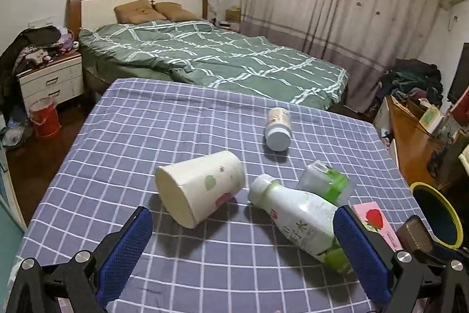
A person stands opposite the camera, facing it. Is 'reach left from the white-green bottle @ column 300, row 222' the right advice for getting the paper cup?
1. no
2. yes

1.

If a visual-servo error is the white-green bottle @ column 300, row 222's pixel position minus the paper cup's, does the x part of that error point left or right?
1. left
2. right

2.

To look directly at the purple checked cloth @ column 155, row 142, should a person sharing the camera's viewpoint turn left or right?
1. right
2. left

2.

